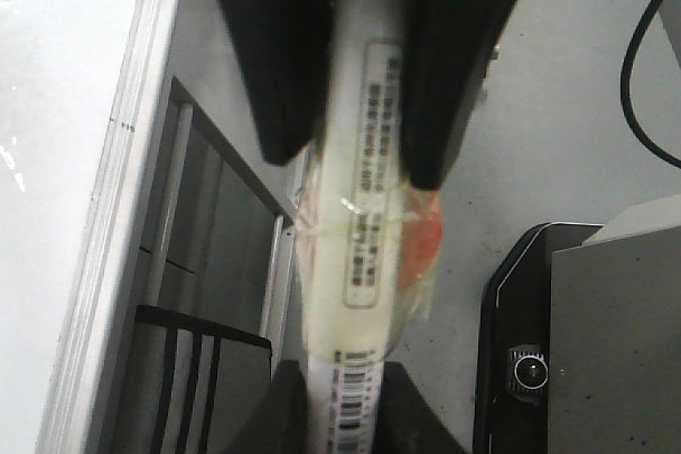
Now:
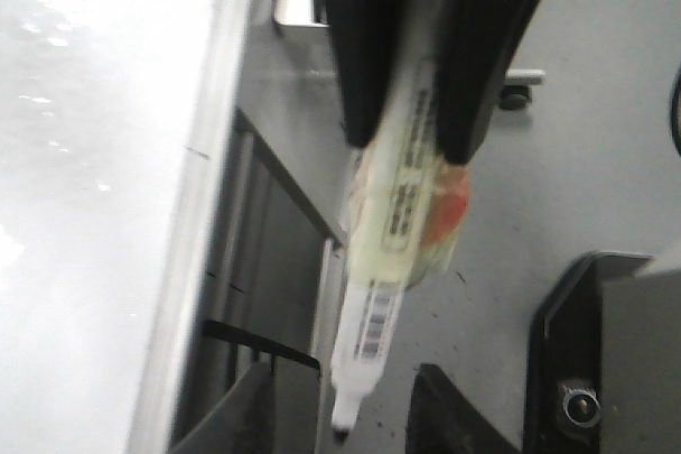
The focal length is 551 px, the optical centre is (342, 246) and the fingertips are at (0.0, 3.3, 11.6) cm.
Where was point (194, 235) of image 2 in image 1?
[116, 215]
